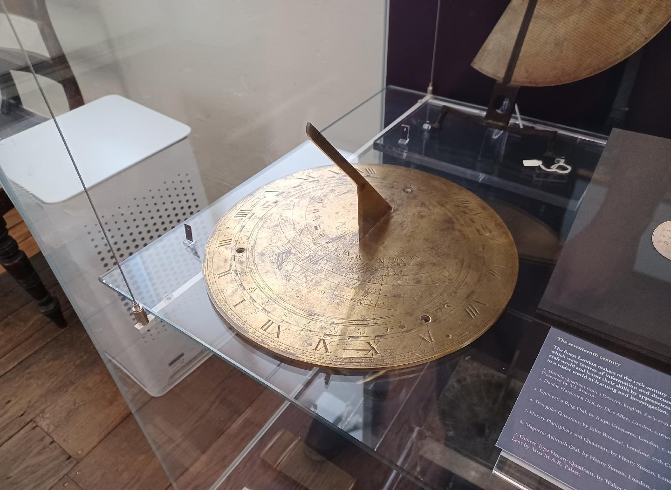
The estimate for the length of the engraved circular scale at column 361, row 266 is 34.5 centimeters.
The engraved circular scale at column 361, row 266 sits 75.7 centimeters from the camera.
